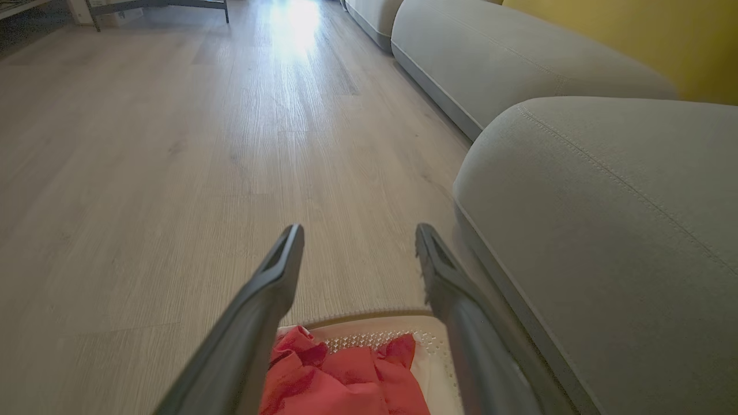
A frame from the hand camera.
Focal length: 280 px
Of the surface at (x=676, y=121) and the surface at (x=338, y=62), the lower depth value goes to the surface at (x=676, y=121).
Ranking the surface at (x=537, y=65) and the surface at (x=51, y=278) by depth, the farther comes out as the surface at (x=537, y=65).
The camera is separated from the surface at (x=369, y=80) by 137 centimetres.
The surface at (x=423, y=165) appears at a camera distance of 89 centimetres.
